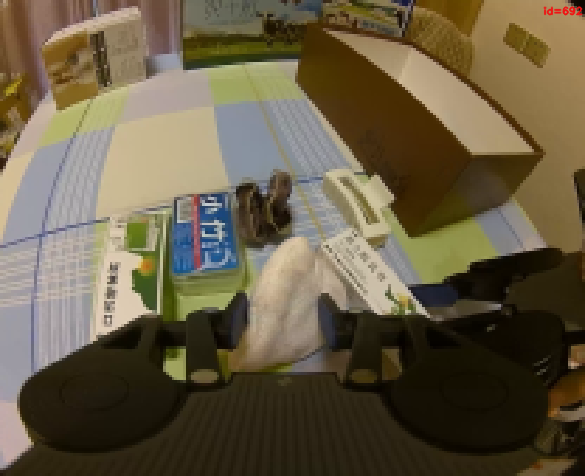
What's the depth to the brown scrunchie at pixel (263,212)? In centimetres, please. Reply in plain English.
Roughly 20.5 centimeters.
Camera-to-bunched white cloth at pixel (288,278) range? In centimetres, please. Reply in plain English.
Estimated at 13.9 centimeters.
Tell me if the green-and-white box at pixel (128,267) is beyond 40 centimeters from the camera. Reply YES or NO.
NO
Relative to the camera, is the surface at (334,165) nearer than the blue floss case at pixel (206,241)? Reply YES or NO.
NO
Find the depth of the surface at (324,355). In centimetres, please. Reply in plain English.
It's about 18.7 centimeters away.
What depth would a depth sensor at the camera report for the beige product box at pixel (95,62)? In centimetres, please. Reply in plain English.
Looks like 29.6 centimeters.
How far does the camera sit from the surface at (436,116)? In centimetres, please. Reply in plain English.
About 19.4 centimeters.
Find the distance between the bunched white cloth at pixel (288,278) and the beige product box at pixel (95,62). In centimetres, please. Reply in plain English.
Roughly 46.4 centimeters in a straight line.
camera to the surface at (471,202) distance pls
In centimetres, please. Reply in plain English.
25.1 centimeters.
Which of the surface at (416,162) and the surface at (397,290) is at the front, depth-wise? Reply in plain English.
The surface at (397,290).
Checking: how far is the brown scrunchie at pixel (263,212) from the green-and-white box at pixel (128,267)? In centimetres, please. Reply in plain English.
Approximately 11.1 centimeters.
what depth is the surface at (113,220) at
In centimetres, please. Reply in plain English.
It's roughly 19.5 centimeters from the lens.
